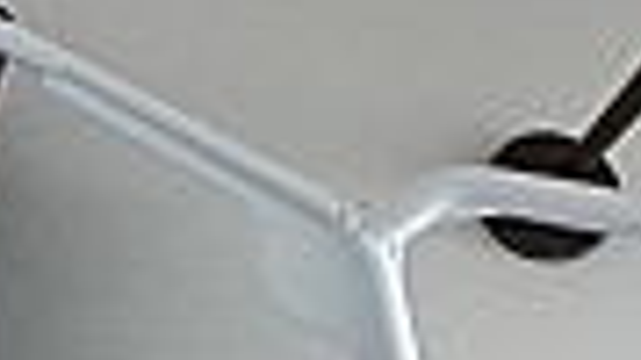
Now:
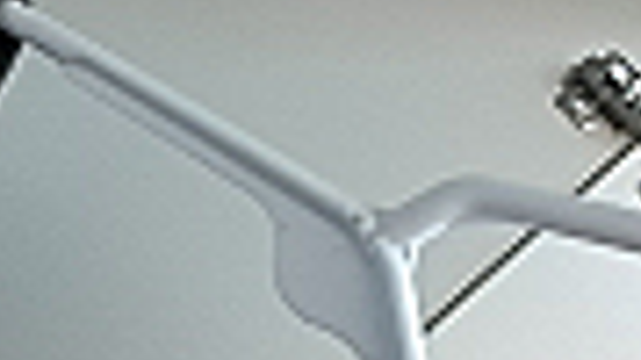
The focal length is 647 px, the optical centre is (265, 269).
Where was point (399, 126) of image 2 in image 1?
out of view
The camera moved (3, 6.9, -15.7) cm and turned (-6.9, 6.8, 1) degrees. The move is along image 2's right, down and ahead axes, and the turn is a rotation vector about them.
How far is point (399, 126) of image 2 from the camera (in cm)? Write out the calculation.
In image 1: out of view, so can't triangulate
Depth: about 34.3 cm
